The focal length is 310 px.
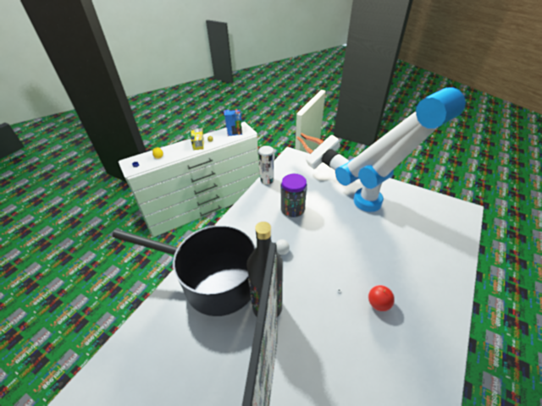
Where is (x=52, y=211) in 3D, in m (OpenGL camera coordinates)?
(-1.637, -0.060, -2.286)

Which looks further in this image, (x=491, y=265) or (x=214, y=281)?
(x=491, y=265)

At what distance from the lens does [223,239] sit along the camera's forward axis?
84.6 cm

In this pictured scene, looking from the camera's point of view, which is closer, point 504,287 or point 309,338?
point 309,338

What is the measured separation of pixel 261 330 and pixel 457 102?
650 mm

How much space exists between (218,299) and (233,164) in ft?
4.793

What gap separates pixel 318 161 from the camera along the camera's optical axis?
42.61 inches

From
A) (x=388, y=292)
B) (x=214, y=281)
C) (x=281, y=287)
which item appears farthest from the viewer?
(x=214, y=281)

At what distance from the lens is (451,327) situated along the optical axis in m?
0.720

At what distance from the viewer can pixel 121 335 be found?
0.721 meters

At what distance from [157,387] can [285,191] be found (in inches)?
22.71

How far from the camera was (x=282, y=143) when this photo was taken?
2881 millimetres

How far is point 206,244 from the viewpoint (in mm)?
841

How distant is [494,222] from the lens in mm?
2125

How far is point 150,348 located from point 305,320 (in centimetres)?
36.4

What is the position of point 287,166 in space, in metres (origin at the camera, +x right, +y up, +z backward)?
(0.064, 0.142, -1.176)

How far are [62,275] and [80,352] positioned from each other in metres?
0.553

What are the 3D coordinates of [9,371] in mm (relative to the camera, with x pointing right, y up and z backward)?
(-1275, -825, -1493)

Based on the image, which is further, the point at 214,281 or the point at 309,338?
the point at 214,281

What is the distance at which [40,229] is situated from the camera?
2.155 metres

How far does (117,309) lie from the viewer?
1.716m

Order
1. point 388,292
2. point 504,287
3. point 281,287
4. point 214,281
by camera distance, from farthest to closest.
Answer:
point 504,287 > point 214,281 > point 388,292 > point 281,287

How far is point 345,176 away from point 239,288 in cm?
52.0
